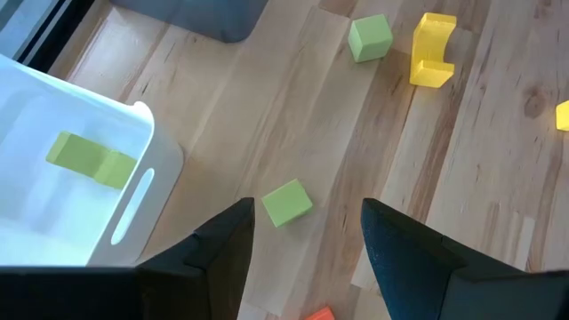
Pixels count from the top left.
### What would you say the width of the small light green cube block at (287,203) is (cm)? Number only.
3.7

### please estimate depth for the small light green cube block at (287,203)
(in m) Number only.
0.247

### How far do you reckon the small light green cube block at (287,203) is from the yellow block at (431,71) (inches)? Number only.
7.0

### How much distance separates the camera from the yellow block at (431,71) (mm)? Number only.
262

